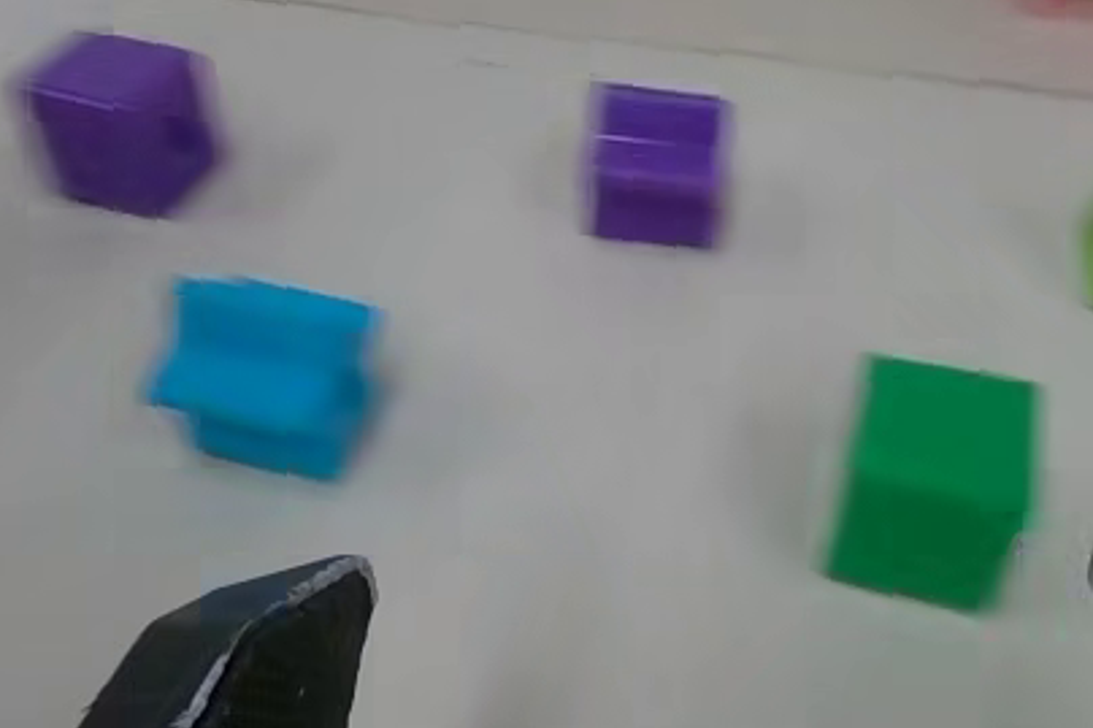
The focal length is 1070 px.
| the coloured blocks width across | 28 millimetres |
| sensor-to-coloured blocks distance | 159 millimetres |
